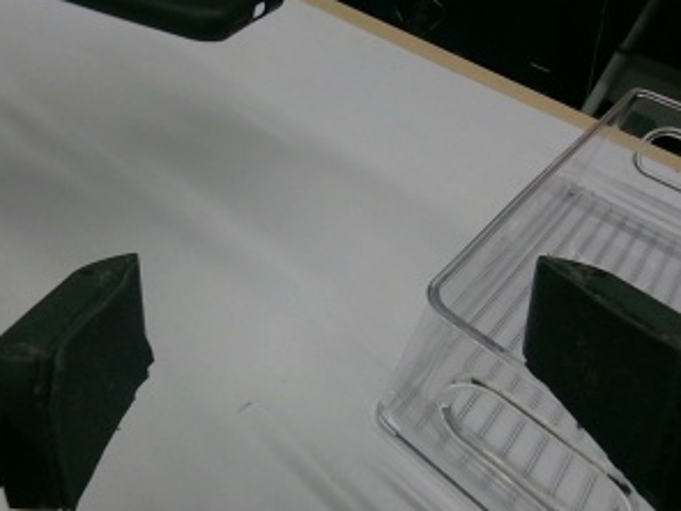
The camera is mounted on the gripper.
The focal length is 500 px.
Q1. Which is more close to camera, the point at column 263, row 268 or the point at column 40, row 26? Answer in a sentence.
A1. The point at column 263, row 268 is nearer the lens.

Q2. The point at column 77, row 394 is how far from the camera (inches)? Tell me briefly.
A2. Estimated at 2.6 inches.

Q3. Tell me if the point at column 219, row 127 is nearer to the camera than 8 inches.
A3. No

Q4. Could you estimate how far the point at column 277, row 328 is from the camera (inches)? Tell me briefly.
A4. Depth: 8.8 inches.

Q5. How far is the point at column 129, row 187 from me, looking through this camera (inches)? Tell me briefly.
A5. 10.6 inches from the camera.

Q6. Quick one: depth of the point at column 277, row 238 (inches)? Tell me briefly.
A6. Close to 10.5 inches.

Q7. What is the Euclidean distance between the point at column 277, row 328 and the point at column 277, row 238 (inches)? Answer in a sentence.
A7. It comes to 2.3 inches.

